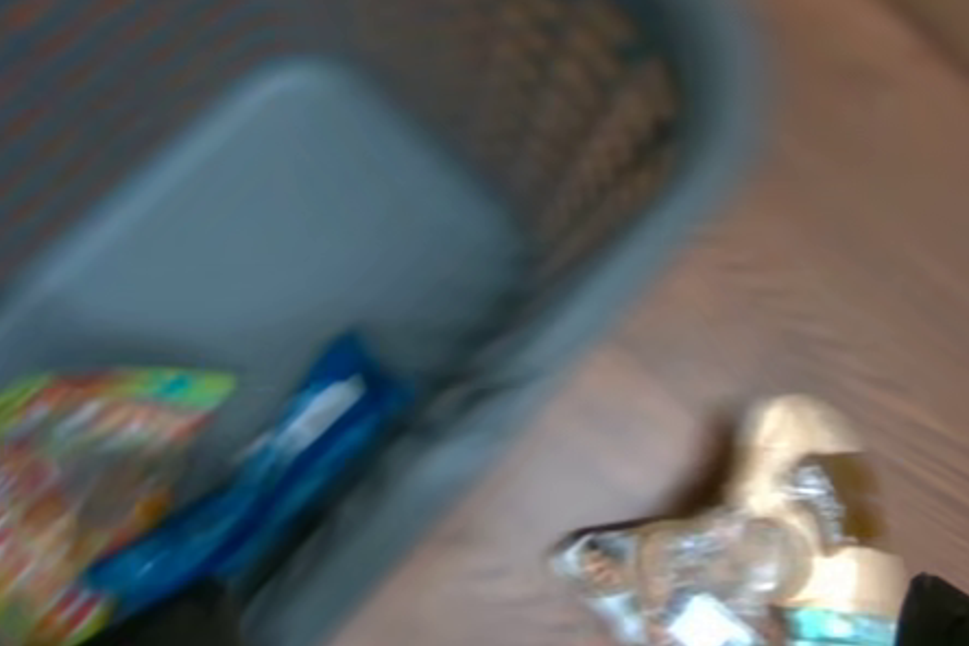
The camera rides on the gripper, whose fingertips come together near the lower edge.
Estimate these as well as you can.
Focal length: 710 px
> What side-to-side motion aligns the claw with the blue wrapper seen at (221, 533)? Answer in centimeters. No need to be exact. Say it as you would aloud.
left nineteen centimetres
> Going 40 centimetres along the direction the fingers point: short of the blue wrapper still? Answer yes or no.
no
